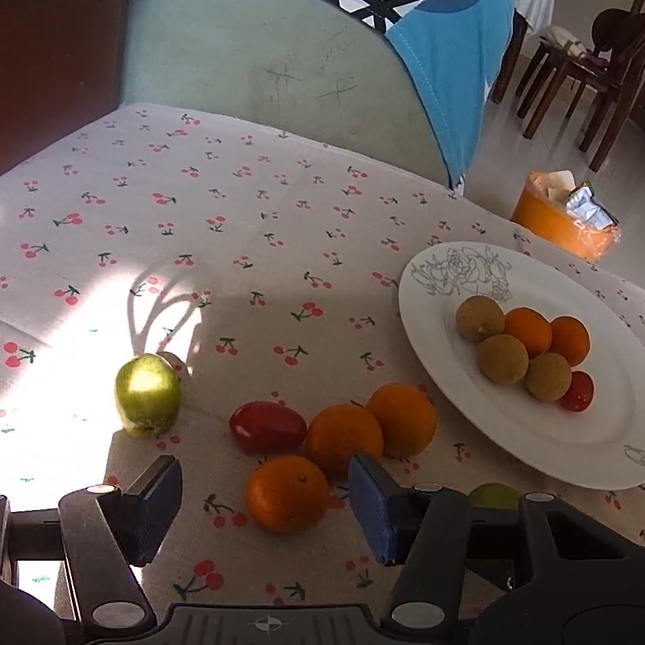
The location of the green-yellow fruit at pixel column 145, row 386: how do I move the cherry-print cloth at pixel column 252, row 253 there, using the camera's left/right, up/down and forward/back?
4 cm left, 7 cm down, 11 cm back
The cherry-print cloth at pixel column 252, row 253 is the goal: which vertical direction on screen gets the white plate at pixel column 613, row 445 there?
Up
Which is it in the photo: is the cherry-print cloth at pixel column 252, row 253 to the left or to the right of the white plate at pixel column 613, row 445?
Left
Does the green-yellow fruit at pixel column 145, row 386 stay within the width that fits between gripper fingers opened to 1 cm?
No
